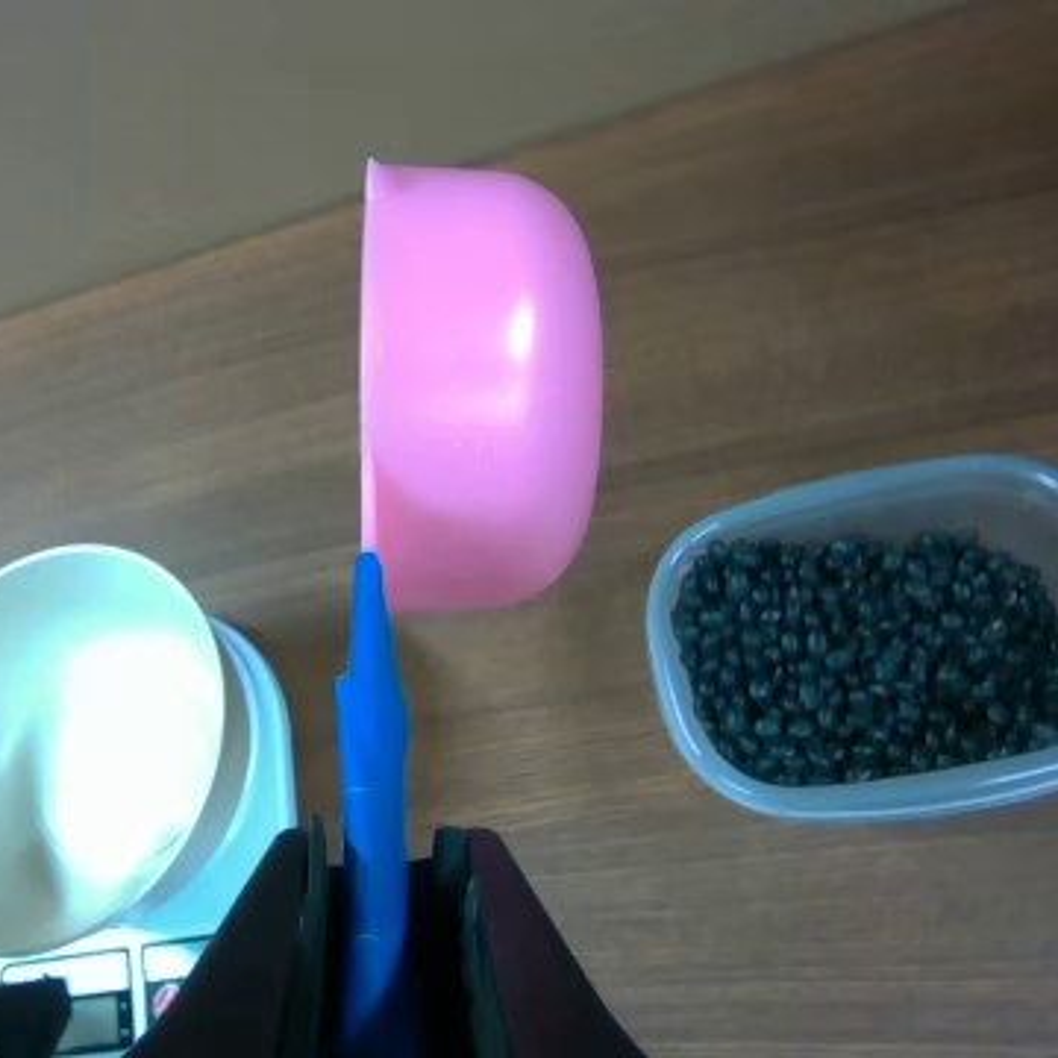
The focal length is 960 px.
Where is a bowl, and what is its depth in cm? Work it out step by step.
Location: (1006, 498)
Opposite edges: (880, 471), (942, 813)
Span in the image = sqrt((942 - 880)^2 + (813 - 471)^2) = 348 px
Real span ≈ 12.2 cm
Distance from the camera = focal length * real span / span in the image = 960 * 12.2 / 348 = 33.7 cm
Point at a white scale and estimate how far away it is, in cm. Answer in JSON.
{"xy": [124, 968], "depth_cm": 41.8}
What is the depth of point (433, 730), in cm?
44.2
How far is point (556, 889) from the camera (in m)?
0.398
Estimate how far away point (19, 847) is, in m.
0.429
